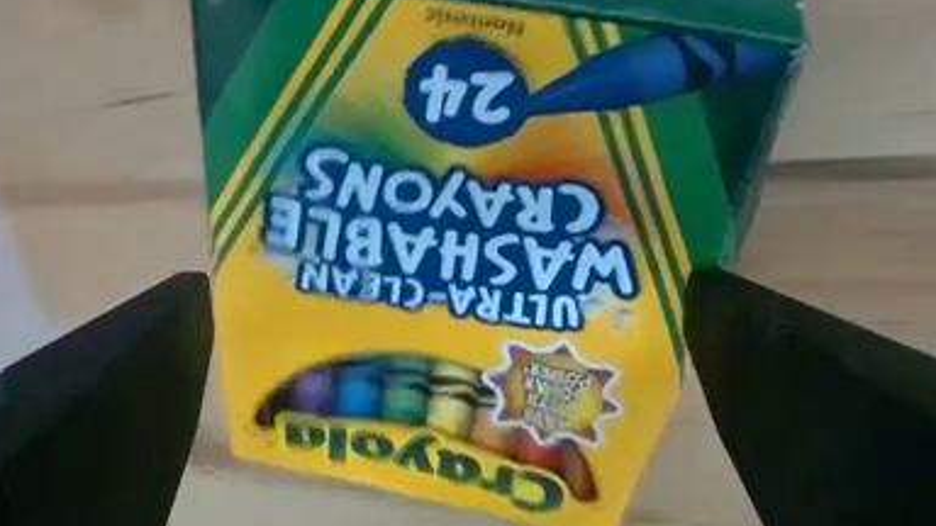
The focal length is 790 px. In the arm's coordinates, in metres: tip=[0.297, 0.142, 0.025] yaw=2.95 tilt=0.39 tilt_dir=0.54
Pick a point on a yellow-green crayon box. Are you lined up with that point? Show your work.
Yellow-green crayon box: pixel (474, 191)
Spot straight below the gripper: (463, 299)
Error right in the image ≈ 0.001 m
Error up in the image ≈ 0.017 m
Image right, in the arm's axes = (cos(yaw), sin(yaw)) = (cos(2.95), sin(2.95)) = (-0.982, 0.190)
Image up, in the arm's axes = (-sin(yaw), cos(yaw)) = (-0.190, -0.982)
Move = error right * image right + error up * image up = 0.001 * (-0.982, 0.190) + 0.017 * (-0.190, -0.982) = (-0.004, -0.017) m
Goal = tip + move = (0.297, 0.142) + (-0.004, -0.017) = (0.293, 0.125) m
Length of the move = sqrt((-0.004)^2 + (-0.017)^2) = 0.017 m
Lined up (within 0.02 m)? 0.017 < 0.02, so yes
